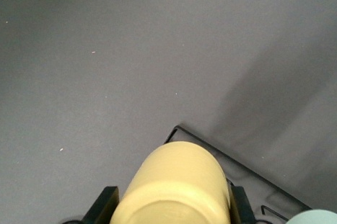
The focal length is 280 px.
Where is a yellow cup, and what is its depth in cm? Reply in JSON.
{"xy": [170, 215], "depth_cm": 12.4}
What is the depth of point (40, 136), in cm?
35.1
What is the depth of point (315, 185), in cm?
34.6
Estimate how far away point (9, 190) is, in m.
0.361
